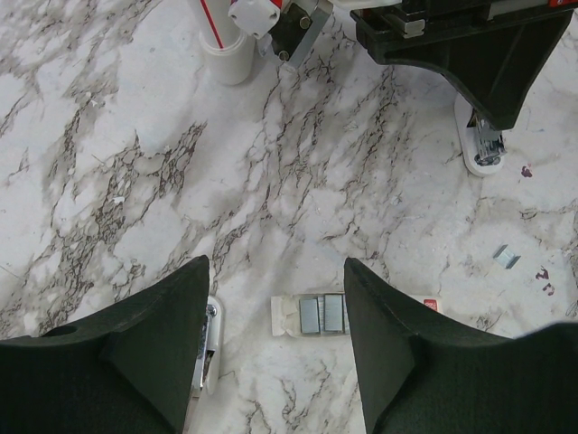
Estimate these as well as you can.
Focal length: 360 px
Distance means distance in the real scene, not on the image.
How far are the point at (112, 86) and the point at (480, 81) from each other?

I get 27.7 cm.

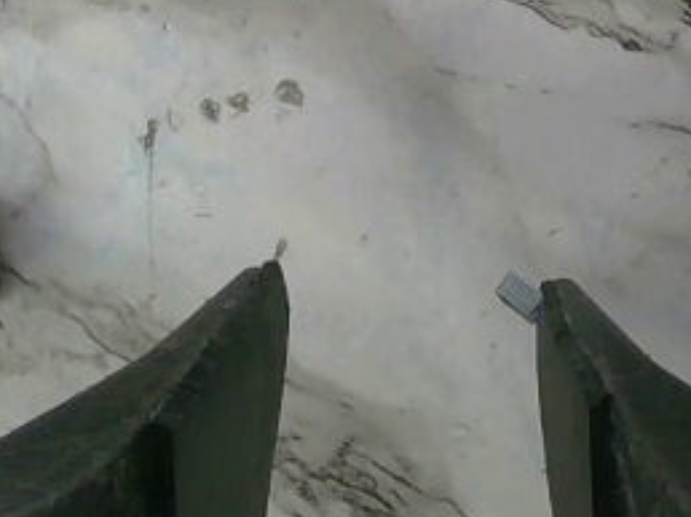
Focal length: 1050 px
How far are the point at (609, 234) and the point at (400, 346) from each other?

I get 5.0 cm.

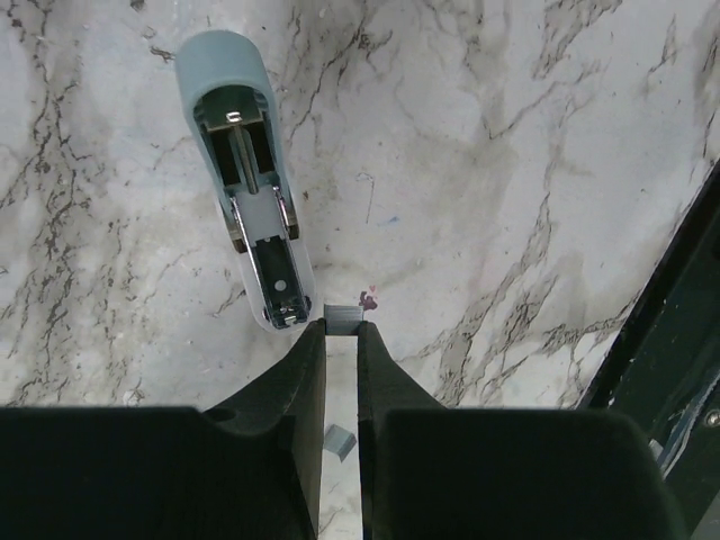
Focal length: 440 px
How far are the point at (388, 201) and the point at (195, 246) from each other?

I get 8.0 cm.

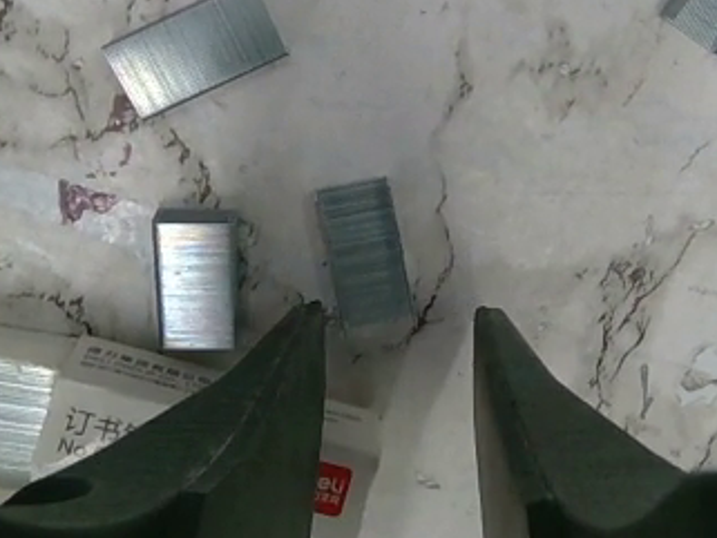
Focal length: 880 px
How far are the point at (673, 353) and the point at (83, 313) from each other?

I get 10.9 cm.

